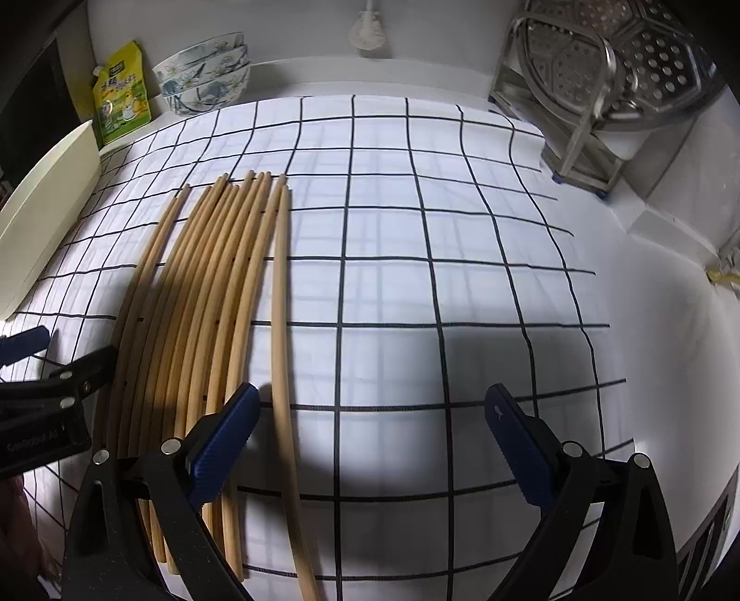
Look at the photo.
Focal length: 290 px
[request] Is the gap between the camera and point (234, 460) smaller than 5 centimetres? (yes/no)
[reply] No.
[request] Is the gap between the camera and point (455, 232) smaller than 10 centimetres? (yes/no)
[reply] No.
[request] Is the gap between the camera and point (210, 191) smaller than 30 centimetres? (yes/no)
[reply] Yes.
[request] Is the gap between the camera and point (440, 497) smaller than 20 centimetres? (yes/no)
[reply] Yes.
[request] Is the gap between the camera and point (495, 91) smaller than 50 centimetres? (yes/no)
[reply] Yes.
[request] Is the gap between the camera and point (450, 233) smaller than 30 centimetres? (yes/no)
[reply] Yes.
